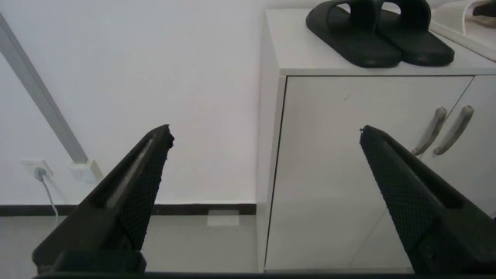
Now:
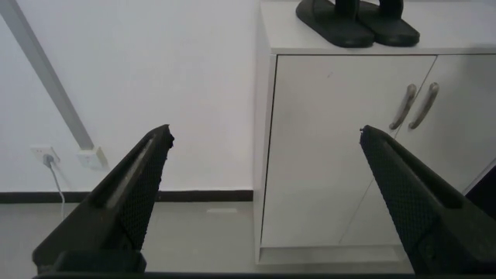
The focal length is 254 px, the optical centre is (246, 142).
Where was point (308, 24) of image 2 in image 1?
[321, 37]
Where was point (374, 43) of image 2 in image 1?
[400, 63]
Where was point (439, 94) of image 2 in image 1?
[474, 118]
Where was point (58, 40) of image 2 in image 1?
[45, 50]
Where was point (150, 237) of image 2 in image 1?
[148, 253]
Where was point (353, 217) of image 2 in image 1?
[364, 241]
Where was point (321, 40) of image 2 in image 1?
[337, 57]
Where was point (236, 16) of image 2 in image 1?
[239, 24]
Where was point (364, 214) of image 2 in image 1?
[377, 238]
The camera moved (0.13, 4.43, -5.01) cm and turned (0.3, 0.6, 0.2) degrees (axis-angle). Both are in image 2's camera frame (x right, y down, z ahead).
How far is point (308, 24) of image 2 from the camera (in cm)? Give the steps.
Same point in image 1: (321, 37)
Lens distortion: small
Corrected for the turn = (321, 37) rotated by (-0.3, -0.6, -0.2) degrees = (318, 39)
Parallax in y = 39 - 24 = 15 px
Pixels from centre = 39 - 142 = -103 px
Depth = (focal length * move down - pixels from centre * move ahead) / parallax = (254 * 4.43 - (-103) * (-5.01)) / 15 = (1125.22 - 516.03) / 15 = 609.19 / 15 = 40.6 cm
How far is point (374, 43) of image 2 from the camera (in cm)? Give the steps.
Same point in image 1: (400, 63)
Lens distortion: small
Corrected for the turn = (400, 63) rotated by (-0.3, -0.6, -0.2) degrees = (396, 64)
Parallax in x = 396 - 374 = 22 px
Pixels from centre = 396 - 246 = 150 px
Depth = (focal length * move right - pixels from centre * move ahead) / parallax = (254 * 0.13 - 150 * (-5.01)) / 22 = (33.02 - (-751.5)) / 22 = 784.52 / 22 = 35.7 cm
